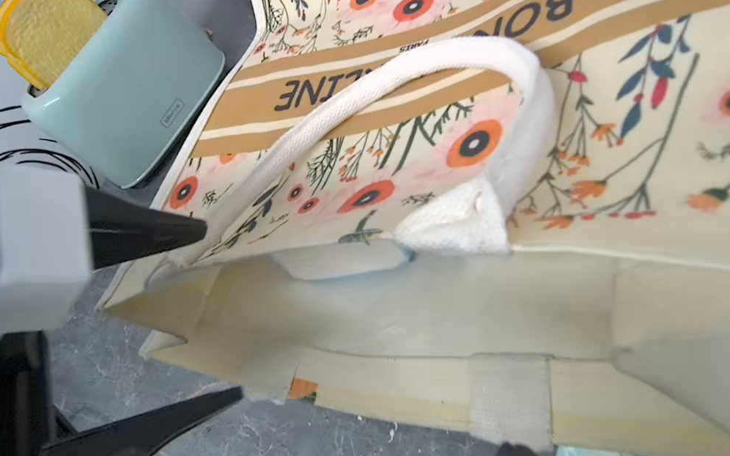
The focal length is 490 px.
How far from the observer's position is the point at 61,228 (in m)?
0.112

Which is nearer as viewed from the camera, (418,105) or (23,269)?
(23,269)

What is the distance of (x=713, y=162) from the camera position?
0.151 meters

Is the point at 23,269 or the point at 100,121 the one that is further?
the point at 100,121

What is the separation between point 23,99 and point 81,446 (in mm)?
564

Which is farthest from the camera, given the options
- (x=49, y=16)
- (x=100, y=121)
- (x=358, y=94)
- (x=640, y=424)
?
(x=100, y=121)

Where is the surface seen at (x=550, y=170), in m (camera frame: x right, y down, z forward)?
(0.067, -0.021, 0.188)

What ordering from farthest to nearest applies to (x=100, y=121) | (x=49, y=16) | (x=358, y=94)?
(x=100, y=121), (x=49, y=16), (x=358, y=94)

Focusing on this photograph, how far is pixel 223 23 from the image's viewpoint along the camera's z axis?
77.4 cm

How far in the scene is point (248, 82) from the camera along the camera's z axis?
0.397 metres

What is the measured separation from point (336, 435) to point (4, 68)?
0.678 meters

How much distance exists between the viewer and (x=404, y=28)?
1.136 ft

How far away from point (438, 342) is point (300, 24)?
29.0 centimetres

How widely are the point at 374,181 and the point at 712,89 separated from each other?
13.7cm

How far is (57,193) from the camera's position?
116mm

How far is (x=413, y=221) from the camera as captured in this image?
0.170 m

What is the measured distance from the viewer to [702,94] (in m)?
0.170

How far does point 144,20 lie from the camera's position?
1.852ft

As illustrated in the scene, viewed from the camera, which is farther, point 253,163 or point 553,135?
point 253,163

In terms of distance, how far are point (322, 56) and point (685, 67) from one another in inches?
9.94

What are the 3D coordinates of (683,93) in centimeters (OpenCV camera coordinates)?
(10.6, -4.3, 17.4)

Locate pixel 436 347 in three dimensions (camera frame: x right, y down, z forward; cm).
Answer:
(3.6, 5.7, 26.7)

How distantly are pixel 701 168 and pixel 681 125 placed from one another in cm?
2.1
